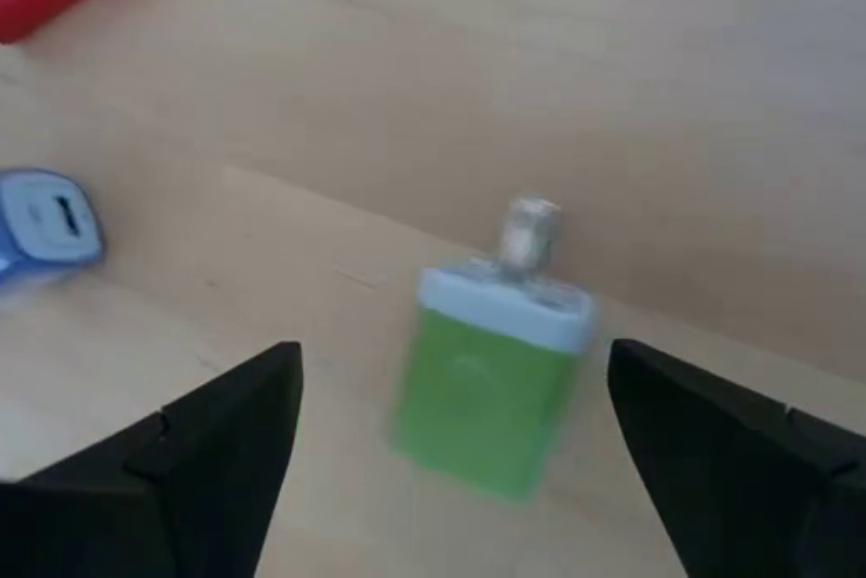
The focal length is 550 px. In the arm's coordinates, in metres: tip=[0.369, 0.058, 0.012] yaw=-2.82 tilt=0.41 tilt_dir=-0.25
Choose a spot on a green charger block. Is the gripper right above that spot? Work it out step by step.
Green charger block: pixel (484, 381)
Where the gripper would land: (464, 367)
Error right in the image ≈ 0.005 m
Error up in the image ≈ 0.000 m
Image right, in the arm's axes = (cos(yaw), sin(yaw)) = (cos(-2.82), sin(-2.82)) = (-0.949, -0.316)
Image up, in the arm's axes = (-sin(yaw), cos(yaw)) = (0.316, -0.949)
Move = error right × image right + error up × image up = 0.005 × (-0.949, -0.316) + 0.000 × (0.316, -0.949) = (-0.005, -0.002) m
Goal = tip + move = (0.369, 0.058) + (-0.005, -0.002) = (0.364, 0.056) m
Distance to move = √((-0.005)² + (-0.002)²) = 0.005 m
Lined up (within 0.02 m)? 0.005 < 0.02, so yes
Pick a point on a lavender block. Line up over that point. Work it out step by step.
Lavender block: pixel (5, 236)
Where the gripper would land: (464, 367)
Error right in the image ≈ -0.121 m
Error up in the image ≈ 0.023 m
Image right, in the arm's axes = (cos(yaw), sin(yaw)) = (cos(-2.82), sin(-2.82)) = (-0.949, -0.316)
Image up, in the arm's axes = (-sin(yaw), cos(yaw)) = (0.316, -0.949)
Move = error right × image right + error up × image up = -0.121 × (-0.949, -0.316) + 0.023 × (0.316, -0.949) = (0.122, 0.016) m
Goal = tip + move = (0.369, 0.058) + (0.122, 0.016) = (0.491, 0.074) m
Distance to move = √(0.122² + 0.016²) = 0.123 m
Lined up before moving (within 0.02 m)? 0.123 ≥ 0.02, so no
